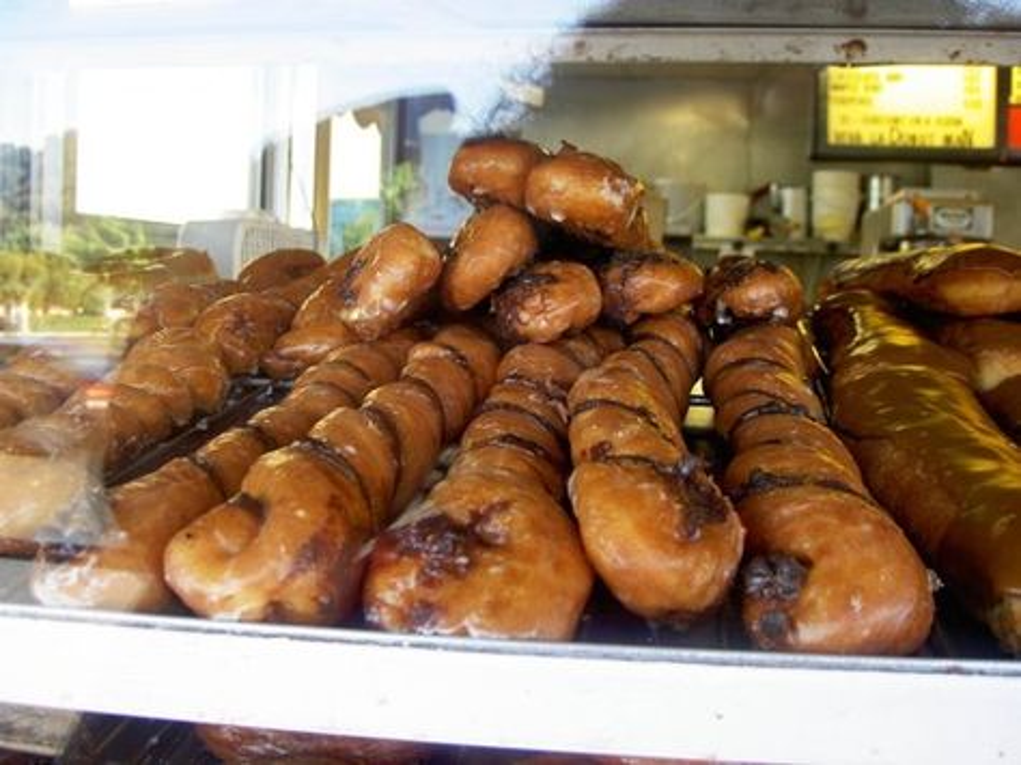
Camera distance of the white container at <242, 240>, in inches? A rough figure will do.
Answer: 138 inches.
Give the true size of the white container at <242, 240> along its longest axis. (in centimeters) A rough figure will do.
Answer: 31 centimeters.
